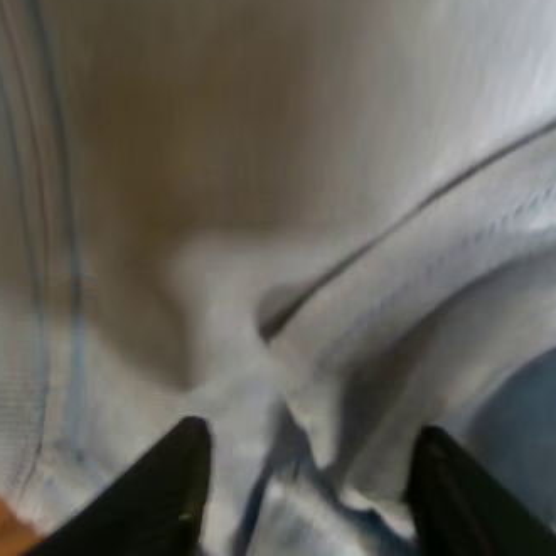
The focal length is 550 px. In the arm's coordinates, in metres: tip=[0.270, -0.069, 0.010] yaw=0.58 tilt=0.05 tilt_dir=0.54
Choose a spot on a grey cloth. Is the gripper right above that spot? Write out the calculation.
Grey cloth: at (258, 142)
Going straight down, the gripper lands at: (305, 351)
Gap right in the picture ≈ -0.008 m
Gap up in the picture ≈ 0.047 m
Picture right, in the arm's axes = (cos(yaw), sin(yaw)) = (cos(0.58), sin(0.58)) = (0.836, 0.548)
Picture up, in the arm's axes = (-sin(yaw), cos(yaw)) = (-0.548, 0.836)
Move = gap right * picture right + gap up * picture up = -0.008 * (0.836, 0.548) + 0.047 * (-0.548, 0.836) = (-0.032, 0.035) m
Goal = tip + move = (0.270, -0.069) + (-0.032, 0.035) = (0.238, -0.034) m
Length of the move = sqrt((-0.032)^2 + 0.035^2) = 0.047 m
Lined up (within 0.02 m)? 0.047 >= 0.02, so no
